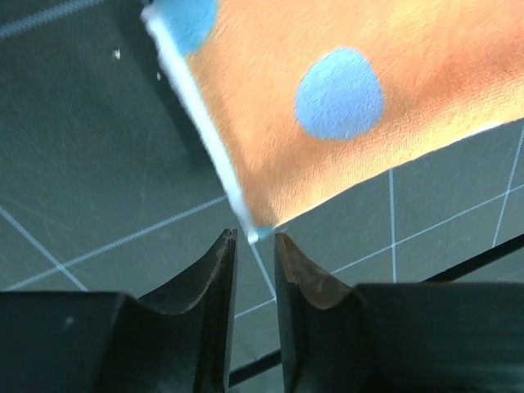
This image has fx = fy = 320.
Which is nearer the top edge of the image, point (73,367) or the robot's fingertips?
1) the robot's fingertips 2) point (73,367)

1) the robot's fingertips

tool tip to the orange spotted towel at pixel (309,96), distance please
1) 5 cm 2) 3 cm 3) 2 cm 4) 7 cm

4) 7 cm

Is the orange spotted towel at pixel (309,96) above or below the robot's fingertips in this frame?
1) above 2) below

1) above

